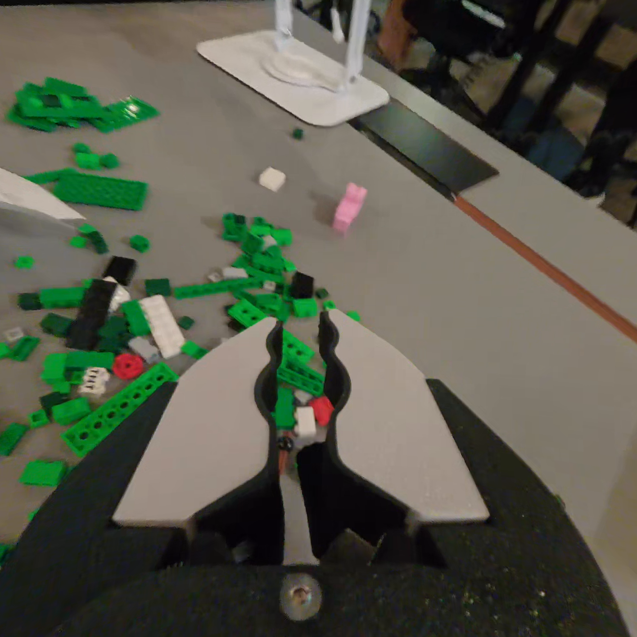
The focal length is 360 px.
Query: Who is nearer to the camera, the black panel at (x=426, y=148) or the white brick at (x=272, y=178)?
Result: the white brick
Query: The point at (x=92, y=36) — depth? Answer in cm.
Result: 46.1 cm
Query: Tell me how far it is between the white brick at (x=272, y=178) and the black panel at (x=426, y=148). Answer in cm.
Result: 22.0 cm
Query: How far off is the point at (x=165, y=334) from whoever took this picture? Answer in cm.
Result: 23.1 cm
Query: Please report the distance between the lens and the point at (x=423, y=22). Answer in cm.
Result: 191.5 cm
